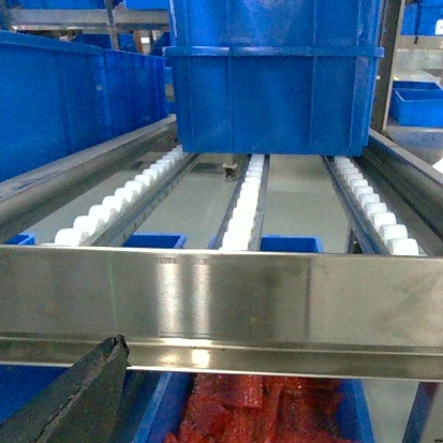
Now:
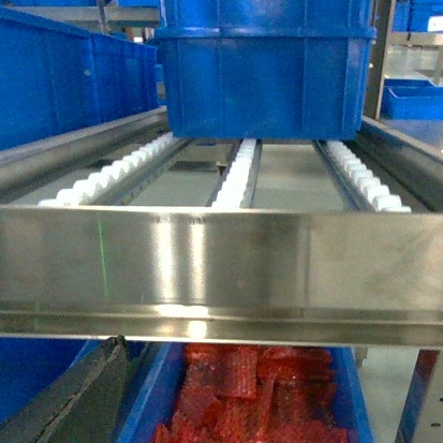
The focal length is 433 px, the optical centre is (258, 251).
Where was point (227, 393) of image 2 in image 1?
[234, 402]
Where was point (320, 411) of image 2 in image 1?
[325, 421]
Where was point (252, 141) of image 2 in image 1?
[260, 156]
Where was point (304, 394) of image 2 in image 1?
[309, 404]
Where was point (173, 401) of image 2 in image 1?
[181, 410]
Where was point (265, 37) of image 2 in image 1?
[274, 56]
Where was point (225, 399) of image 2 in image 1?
[232, 409]
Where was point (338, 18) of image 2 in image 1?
[346, 37]
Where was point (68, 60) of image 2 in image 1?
[81, 78]
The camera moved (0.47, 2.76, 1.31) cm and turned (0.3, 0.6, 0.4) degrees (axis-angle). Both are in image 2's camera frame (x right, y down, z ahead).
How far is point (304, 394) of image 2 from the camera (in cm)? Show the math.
Same point in image 1: (309, 404)
Lens distortion: small
Without the rotation = (309, 404) rotated by (-0.3, -0.6, -0.4) degrees = (306, 406)
Shift in y = 406 - 394 = 12 px
Pixels from centre = 406 - 251 = 155 px
Depth = (focal length * move down - pixels from centre * move ahead) / shift = (433 * 2.76 - 155 * 1.31) / 12 = (1195.08 - 203.05) / 12 = 992.03 / 12 = 82.7 cm
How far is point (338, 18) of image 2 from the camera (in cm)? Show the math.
Same point in image 1: (346, 37)
Lens distortion: small
Without the rotation = (346, 37) rotated by (-0.3, -0.6, -0.4) degrees = (340, 40)
Shift in y = 40 - 18 = 22 px
Pixels from centre = 40 - 251 = -211 px
Depth = (focal length * move down - pixels from centre * move ahead) / shift = (433 * 2.76 - (-211) * 1.31) / 22 = (1195.08 - (-276.41)) / 22 = 1471.49 / 22 = 66.9 cm
